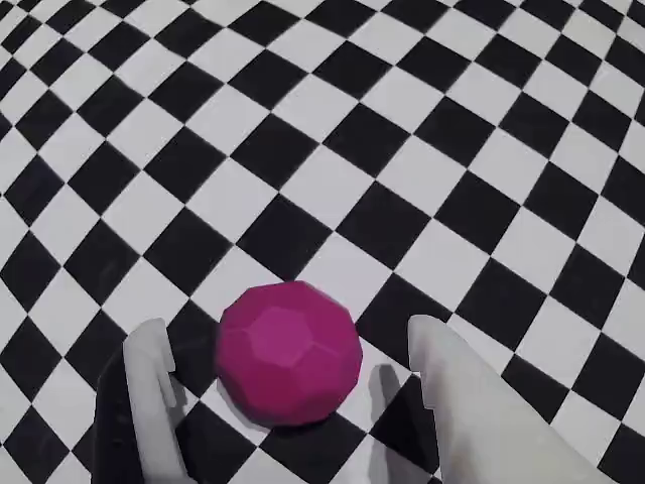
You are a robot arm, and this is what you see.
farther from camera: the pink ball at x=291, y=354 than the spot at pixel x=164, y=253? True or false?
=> False
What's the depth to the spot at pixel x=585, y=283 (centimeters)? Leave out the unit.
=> 15.1
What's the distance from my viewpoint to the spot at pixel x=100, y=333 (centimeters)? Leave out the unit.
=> 13.9
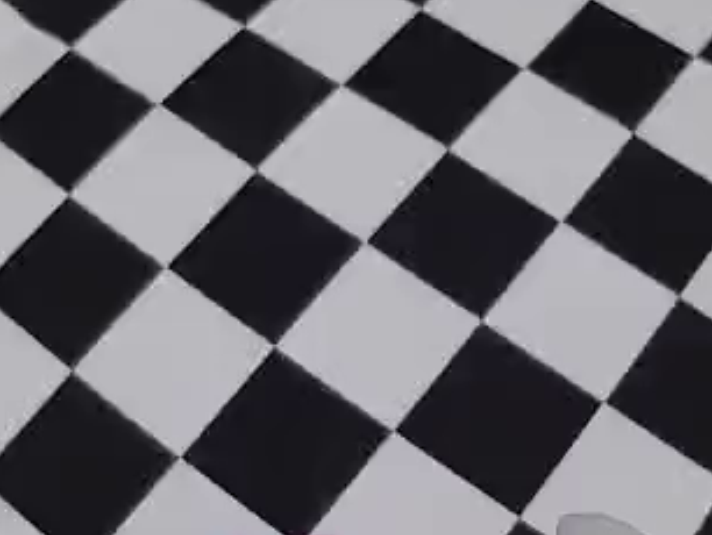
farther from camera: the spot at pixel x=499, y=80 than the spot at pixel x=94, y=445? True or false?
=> True
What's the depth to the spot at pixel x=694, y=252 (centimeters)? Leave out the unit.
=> 17.8
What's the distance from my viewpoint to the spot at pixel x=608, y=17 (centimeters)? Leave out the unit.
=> 20.0
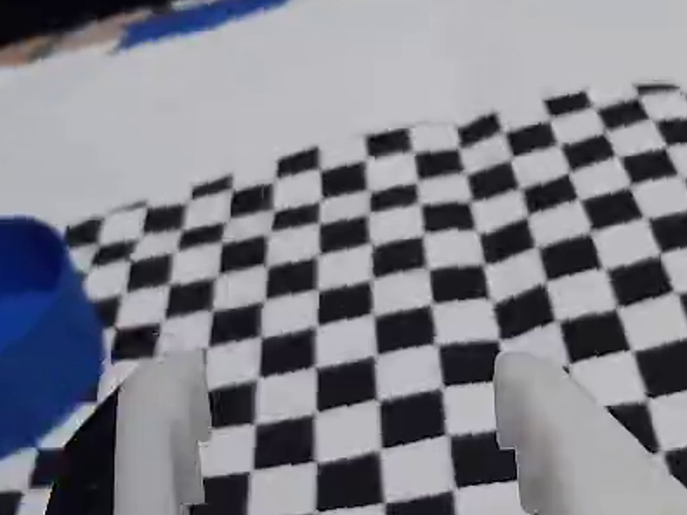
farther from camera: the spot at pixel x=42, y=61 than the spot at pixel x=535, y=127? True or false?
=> True
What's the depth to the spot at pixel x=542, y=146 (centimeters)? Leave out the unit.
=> 38.0
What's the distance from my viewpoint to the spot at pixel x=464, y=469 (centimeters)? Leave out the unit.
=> 26.3
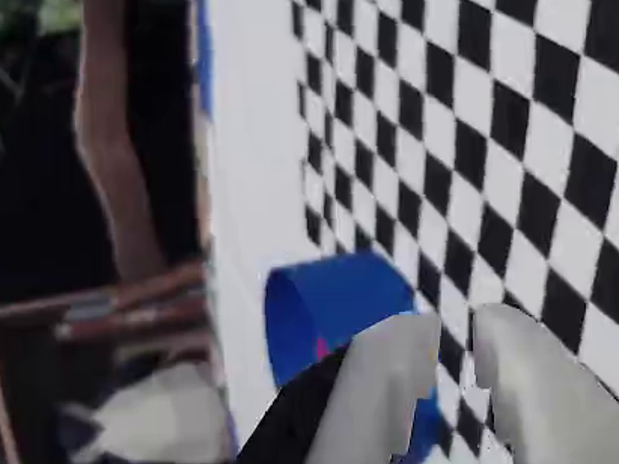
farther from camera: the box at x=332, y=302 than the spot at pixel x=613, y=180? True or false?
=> True
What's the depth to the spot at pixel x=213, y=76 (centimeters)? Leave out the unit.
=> 56.9
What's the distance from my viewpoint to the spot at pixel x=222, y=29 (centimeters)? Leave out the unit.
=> 52.0
